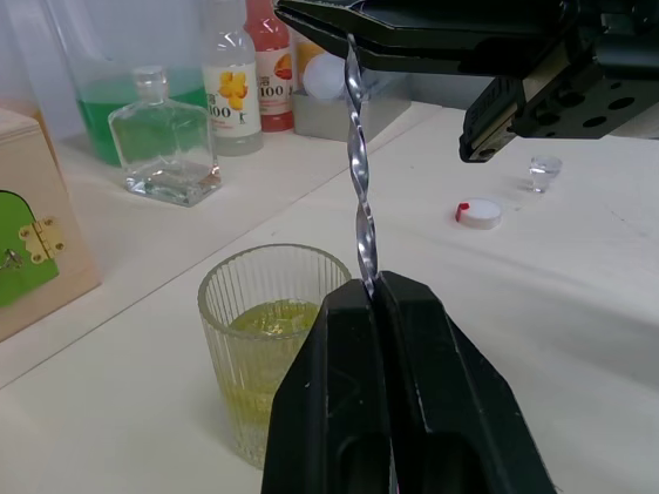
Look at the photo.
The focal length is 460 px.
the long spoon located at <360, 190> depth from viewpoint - 4in.
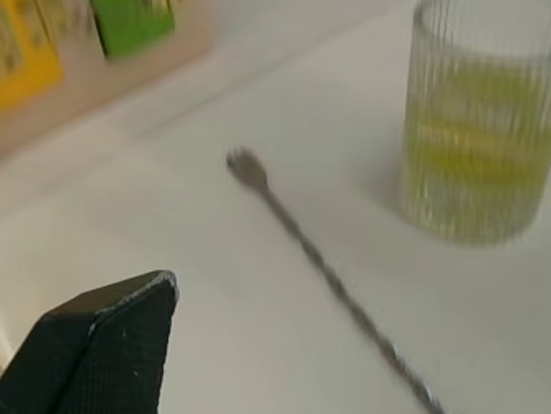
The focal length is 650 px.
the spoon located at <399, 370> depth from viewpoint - 9in.
